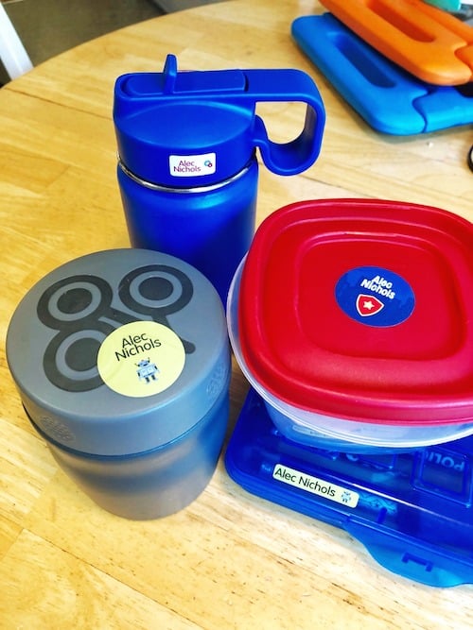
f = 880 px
Straight-line distance, the round yellow sticker seen at (141, 359) to the metal bottle body seen at (195, 220): 10.3 cm.
The metal bottle body lies at roughly 45.8 cm from the camera.
From the lens, the round yellow sticker seen at (141, 359) is about 38.4 cm away.
Out of the rectangular name label seen at (315, 485) and the snack container seen at (126, 376), the one further from the camera is the rectangular name label.
The estimated depth of point (408, 502) from the camera is 43.4 cm.
In camera coordinates, the water bottle handle has a depth of 48.5 cm.
From point (133, 359) to the blue water bottle seen at (204, 157) it is 11.2 cm.
Point (133, 359) lies at roughly 38.4 cm from the camera.
